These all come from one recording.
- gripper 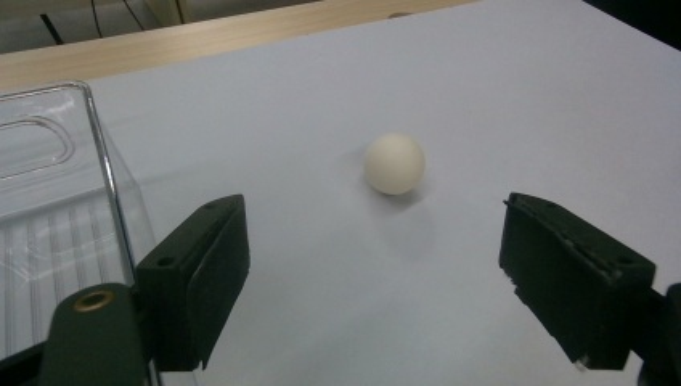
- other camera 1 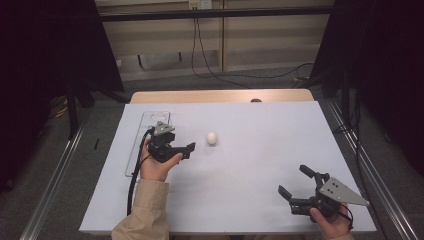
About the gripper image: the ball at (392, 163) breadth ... 4 cm
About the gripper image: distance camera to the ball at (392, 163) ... 21 cm
